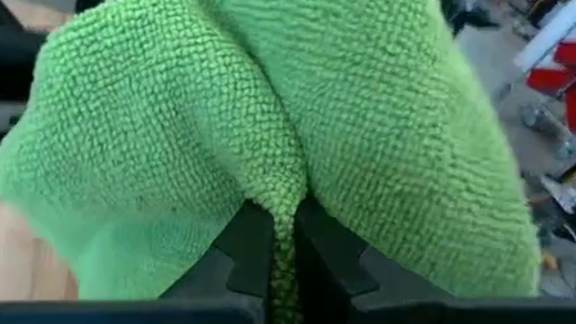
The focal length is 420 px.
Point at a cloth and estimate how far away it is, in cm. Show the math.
Location: (261, 81)
Endpoints: (37, 231), (481, 90)
Size in pixels = sqrt((481 - 37)**2 + (231 - 90)**2) = 466 px
Real size ~ 12.0 cm
Depth = focal length * real size / size in pixels = 420 * 12.0 / 466 = 10.8 cm
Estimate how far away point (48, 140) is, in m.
0.10
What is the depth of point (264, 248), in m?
0.07
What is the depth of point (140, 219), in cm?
11.2
